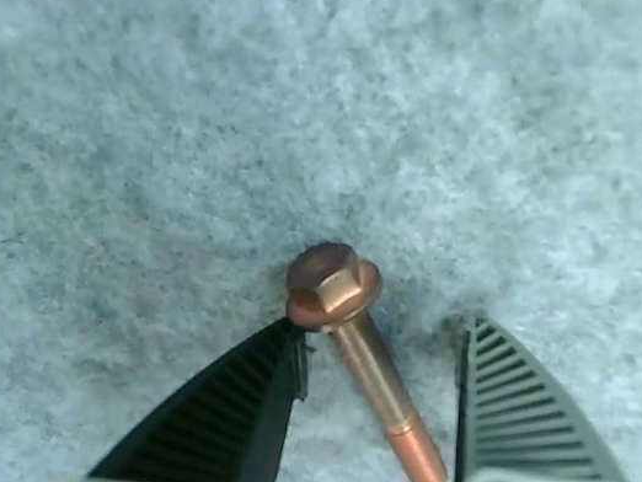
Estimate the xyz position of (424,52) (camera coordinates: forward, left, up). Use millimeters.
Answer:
(114, -21, 39)

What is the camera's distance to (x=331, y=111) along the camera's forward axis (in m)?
0.124

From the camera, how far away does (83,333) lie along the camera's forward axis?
17.0 centimetres

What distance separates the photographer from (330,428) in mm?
168

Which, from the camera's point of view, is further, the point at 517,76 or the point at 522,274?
the point at 522,274

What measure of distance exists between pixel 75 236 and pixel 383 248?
8.5cm

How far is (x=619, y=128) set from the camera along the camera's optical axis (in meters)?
0.113

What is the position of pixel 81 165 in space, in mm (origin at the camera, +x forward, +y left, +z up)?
(143, 61, 19)

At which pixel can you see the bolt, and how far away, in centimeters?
(364, 358), 13.4 centimeters

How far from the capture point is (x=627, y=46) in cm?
10.6

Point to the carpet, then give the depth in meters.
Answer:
(116, 138), 0.137 meters

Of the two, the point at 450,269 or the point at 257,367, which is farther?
the point at 450,269

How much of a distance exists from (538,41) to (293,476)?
0.480 ft

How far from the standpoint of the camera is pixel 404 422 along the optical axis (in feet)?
0.473

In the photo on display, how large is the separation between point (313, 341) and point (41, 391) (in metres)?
0.100

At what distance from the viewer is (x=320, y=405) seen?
0.539 ft

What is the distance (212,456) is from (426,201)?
0.240 feet

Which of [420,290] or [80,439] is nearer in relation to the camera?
[420,290]

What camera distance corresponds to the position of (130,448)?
0.290 ft
